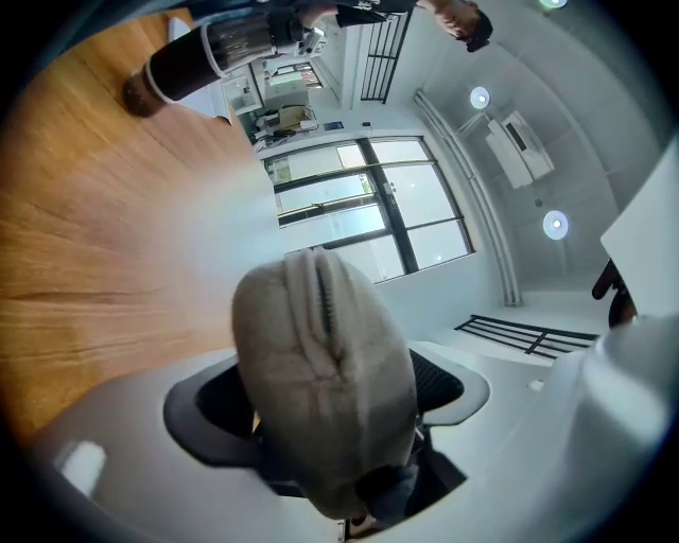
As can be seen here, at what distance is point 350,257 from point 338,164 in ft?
7.178

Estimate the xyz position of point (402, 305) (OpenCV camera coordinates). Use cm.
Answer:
(112.3, 67.5, 270.0)

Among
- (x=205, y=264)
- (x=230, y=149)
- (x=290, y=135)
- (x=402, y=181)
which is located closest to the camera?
(x=205, y=264)

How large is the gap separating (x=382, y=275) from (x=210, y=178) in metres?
2.996

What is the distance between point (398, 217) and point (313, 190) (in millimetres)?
1876

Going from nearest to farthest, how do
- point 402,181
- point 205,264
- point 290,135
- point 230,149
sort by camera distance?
point 205,264
point 230,149
point 290,135
point 402,181

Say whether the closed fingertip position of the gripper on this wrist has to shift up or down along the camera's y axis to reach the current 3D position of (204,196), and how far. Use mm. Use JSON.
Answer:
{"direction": "up", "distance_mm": 210}

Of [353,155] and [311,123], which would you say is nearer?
[311,123]

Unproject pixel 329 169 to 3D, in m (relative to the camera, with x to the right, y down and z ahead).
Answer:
(-0.226, -2.241, 3.281)

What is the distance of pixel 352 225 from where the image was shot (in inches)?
123.88

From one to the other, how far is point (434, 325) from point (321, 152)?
448.7 cm

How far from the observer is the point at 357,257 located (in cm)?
305.7

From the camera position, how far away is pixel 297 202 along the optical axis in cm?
314.2

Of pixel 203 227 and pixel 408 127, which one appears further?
pixel 408 127

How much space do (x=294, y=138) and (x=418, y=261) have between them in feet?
12.431

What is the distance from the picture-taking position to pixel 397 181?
3289 mm

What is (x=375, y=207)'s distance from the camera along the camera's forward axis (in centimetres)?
320.8

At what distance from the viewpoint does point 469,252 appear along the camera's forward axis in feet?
10.337

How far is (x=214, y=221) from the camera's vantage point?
30.4 cm

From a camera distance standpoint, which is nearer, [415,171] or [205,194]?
[205,194]

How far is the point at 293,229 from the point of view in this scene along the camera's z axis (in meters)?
3.095

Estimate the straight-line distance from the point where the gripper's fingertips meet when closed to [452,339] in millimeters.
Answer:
2934

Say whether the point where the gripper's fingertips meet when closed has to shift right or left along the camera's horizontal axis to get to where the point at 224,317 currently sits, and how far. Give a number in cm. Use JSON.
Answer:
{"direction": "left", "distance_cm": 23.5}

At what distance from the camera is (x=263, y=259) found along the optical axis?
559 millimetres

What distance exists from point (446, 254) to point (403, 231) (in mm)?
1110

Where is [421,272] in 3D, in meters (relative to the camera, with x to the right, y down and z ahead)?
(1.533, 0.073, 2.793)

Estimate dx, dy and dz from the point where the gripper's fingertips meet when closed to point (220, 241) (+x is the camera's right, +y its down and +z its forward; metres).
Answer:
(-0.280, -0.115, 0.205)
